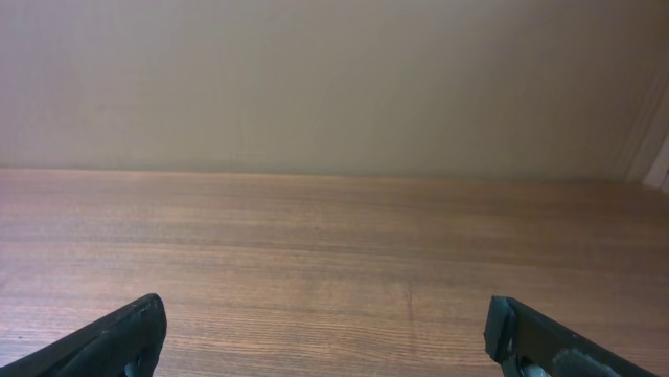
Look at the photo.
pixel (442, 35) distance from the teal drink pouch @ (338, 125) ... no teal drink pouch visible
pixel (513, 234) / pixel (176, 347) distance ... 42.7 cm
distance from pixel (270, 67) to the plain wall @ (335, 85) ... 11.3 cm
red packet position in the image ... red packet not visible
